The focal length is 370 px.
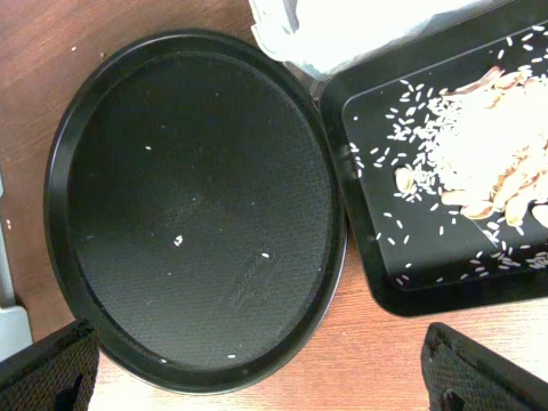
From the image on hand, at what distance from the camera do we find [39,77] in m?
0.462

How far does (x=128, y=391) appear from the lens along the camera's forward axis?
1.397ft

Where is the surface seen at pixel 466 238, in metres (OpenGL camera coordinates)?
(0.147, -0.025, -0.288)

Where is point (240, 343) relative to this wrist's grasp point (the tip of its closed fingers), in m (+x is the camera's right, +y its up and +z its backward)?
(-0.029, -0.101, -0.268)

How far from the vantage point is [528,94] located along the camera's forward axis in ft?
0.879

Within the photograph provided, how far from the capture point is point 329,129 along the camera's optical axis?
30.9cm

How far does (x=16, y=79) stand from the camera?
0.479m

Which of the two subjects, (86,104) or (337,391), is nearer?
(337,391)

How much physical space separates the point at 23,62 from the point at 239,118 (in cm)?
33.8

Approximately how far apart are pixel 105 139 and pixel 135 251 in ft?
0.438

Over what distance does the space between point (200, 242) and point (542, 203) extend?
289 mm

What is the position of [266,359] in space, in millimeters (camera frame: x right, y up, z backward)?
(-7, -144, -347)

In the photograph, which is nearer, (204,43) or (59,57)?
(204,43)

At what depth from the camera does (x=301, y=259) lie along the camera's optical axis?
335 millimetres

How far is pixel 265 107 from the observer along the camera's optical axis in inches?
13.49

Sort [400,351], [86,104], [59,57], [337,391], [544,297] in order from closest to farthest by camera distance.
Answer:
1. [544,297]
2. [400,351]
3. [337,391]
4. [86,104]
5. [59,57]

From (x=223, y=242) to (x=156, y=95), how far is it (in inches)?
6.78

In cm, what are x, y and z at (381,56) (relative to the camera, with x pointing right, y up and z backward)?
(8.3, 11.6, -29.0)

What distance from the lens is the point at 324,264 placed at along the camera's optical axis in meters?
0.324

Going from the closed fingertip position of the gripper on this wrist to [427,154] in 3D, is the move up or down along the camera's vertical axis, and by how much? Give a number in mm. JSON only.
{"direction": "up", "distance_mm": 74}

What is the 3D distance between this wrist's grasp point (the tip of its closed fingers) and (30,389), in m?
0.050

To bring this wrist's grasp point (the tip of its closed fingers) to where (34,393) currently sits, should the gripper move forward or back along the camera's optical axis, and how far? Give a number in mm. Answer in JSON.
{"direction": "back", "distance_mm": 27}

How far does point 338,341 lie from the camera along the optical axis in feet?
1.084

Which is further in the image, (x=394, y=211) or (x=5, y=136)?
(x=5, y=136)

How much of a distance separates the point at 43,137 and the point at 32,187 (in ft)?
0.227

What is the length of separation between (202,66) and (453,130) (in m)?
0.237

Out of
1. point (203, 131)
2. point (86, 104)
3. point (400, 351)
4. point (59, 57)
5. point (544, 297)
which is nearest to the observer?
point (544, 297)
